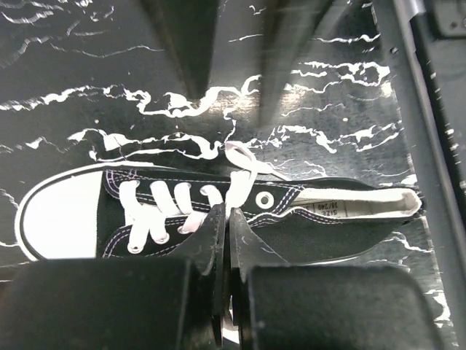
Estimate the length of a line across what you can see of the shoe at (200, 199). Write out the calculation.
Physical size ≈ 24.2 cm
Endpoints: (21, 202), (419, 196)
Apparent size = √((419 − 21)² + (202 − 196)²) = 398 px
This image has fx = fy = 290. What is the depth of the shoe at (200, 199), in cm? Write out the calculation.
Distance from the camera = focal length × physical size ÷ apparent size = 290 × 24.2 ÷ 398 = 17.6 cm
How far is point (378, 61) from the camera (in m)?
0.269
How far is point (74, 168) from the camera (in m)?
0.224
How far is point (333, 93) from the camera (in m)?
0.258
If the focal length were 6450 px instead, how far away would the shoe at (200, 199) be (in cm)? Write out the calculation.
Distance from the camera = focal length × physical size ÷ apparent size = 6450 × 24.2 ÷ 398 = 392.2 cm
